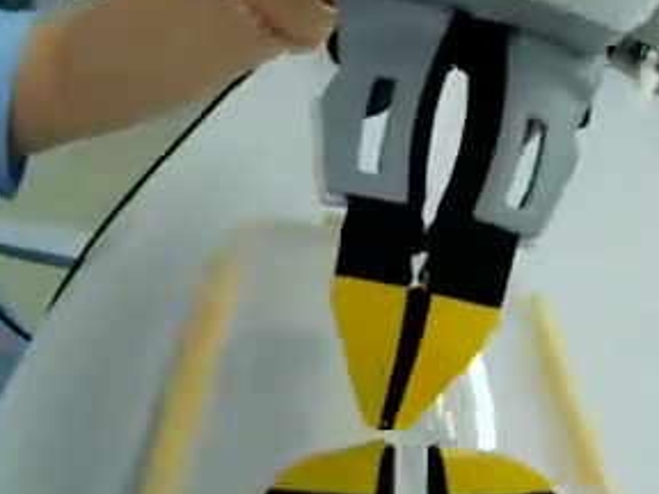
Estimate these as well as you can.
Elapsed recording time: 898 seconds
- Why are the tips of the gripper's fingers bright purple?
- The tips of the gripper's fingers are yellow, not purple.
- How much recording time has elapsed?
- 898 seconds
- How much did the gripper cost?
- I can't tell the gripper's price from a photo.
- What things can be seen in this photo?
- A robot gripper, part of a person's arm and hand, a dark cable, a white surface and some yellow strips are in view.
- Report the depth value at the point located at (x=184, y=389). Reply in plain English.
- Maybe 232 mm.
